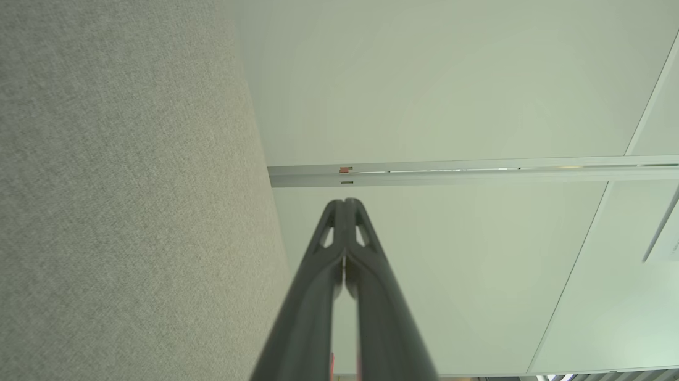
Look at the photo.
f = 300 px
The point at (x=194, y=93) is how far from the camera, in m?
0.270
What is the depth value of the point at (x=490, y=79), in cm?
66.4
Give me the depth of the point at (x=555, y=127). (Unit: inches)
27.9
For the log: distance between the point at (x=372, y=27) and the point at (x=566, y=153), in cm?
56.6
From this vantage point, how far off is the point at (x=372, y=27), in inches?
24.7
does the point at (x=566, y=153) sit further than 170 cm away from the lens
no
